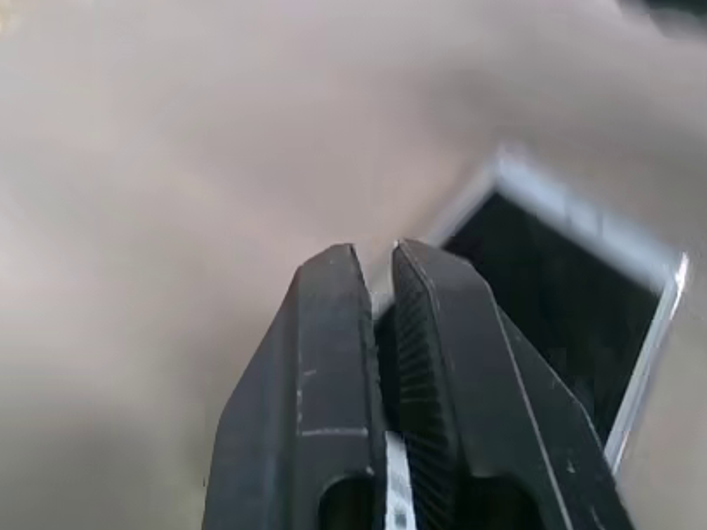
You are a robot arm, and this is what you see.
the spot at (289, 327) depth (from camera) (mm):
74
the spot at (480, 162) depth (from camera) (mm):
181
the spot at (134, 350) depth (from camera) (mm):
113
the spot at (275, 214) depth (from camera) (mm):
144
